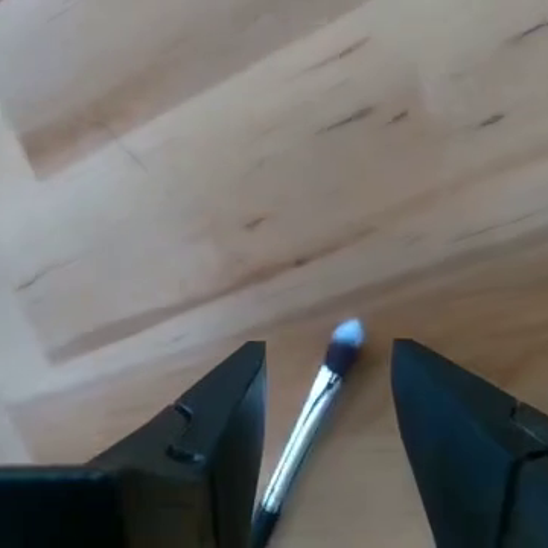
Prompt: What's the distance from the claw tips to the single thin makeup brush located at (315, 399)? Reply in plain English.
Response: Right now, the single thin makeup brush located at (315, 399) is 18 millimeters from the gripper tips.

